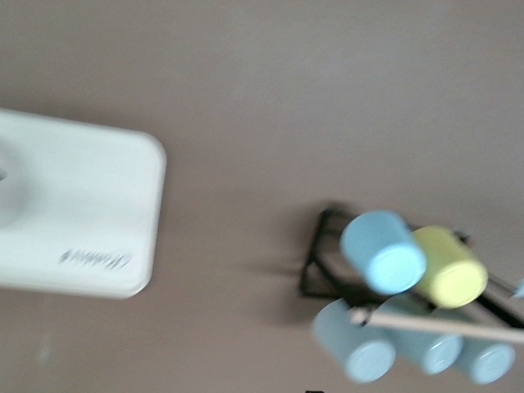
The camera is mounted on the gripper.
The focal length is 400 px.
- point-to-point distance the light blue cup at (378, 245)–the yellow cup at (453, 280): 91 mm
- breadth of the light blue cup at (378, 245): 67 mm
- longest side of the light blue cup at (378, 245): 100 mm
